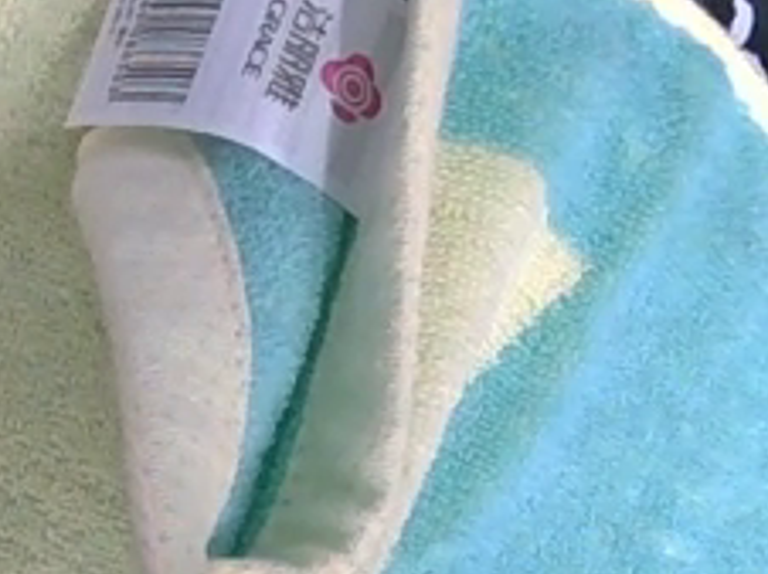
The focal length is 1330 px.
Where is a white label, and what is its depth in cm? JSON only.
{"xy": [239, 39], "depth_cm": 17.0}
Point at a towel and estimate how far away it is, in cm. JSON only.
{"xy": [660, 497], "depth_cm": 21.7}
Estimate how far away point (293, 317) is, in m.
0.172
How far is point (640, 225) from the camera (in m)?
0.204
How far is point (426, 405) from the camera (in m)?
0.190
